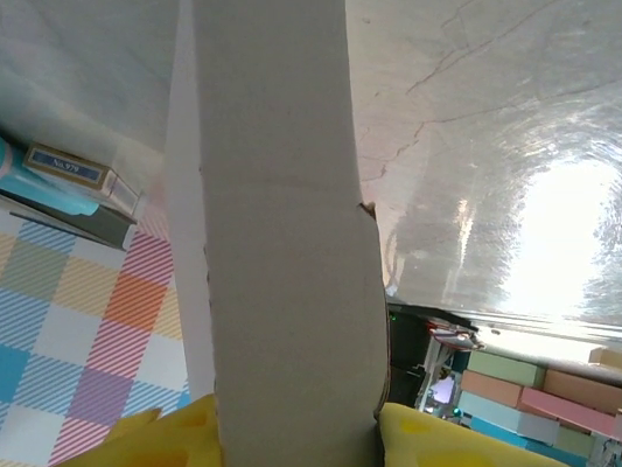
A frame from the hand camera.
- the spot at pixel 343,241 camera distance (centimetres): 7.8
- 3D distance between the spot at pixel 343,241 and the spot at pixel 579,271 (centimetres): 19.8
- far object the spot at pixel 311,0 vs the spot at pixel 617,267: spot at pixel 617,267
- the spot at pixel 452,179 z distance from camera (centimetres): 16.8
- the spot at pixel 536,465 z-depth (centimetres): 6.4
